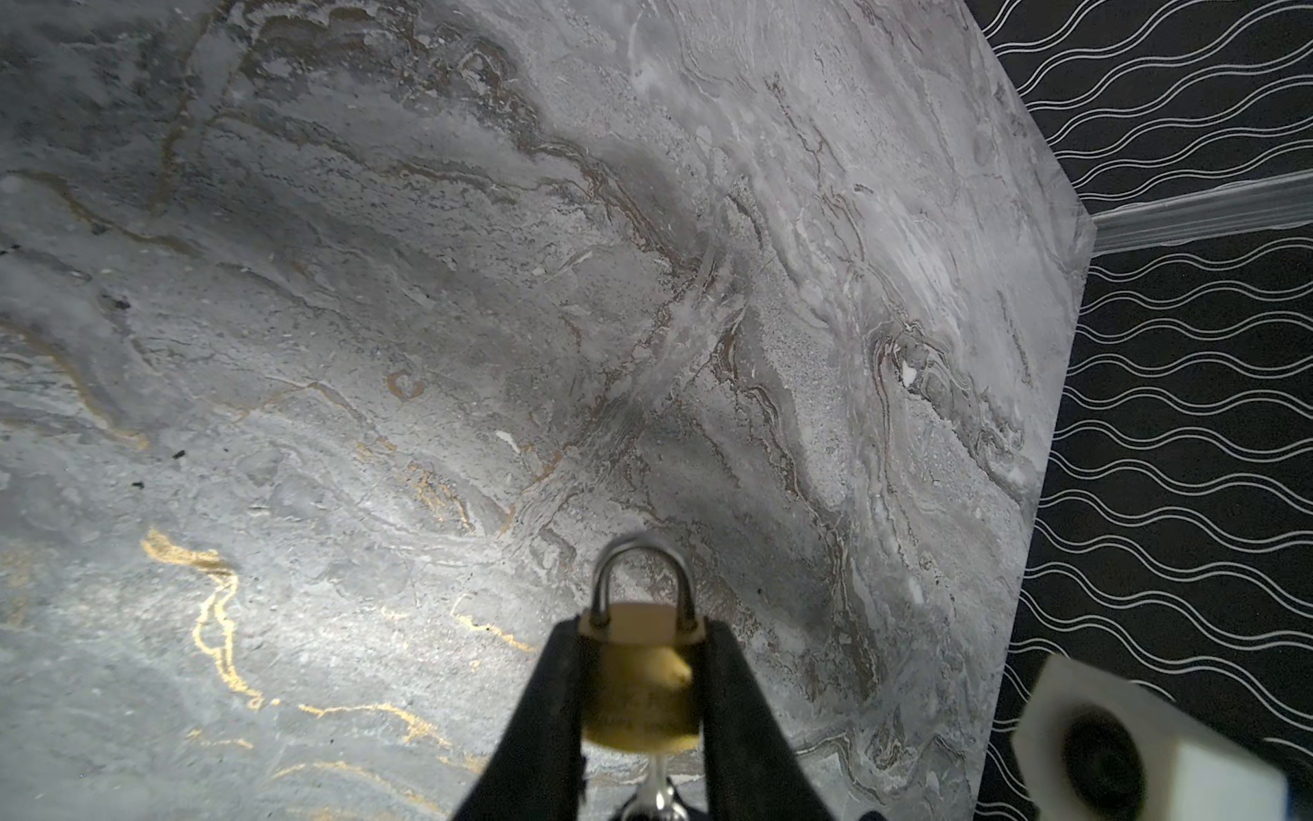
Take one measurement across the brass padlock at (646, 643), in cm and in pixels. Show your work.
Physical size ≈ 2.2 cm
Edge pixels: (585, 643), (699, 643)
Size in the image = 699 − 585 = 114 px
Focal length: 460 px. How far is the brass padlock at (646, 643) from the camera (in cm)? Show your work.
Depth = focal length × physical size / size in the image = 460 × 2.2 / 114 = 8.9 cm
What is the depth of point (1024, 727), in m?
0.118
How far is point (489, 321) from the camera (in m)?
0.216
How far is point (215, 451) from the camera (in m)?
0.170
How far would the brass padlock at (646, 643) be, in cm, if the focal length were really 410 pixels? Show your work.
Depth = focal length × physical size / size in the image = 410 × 2.2 / 114 = 7.9 cm
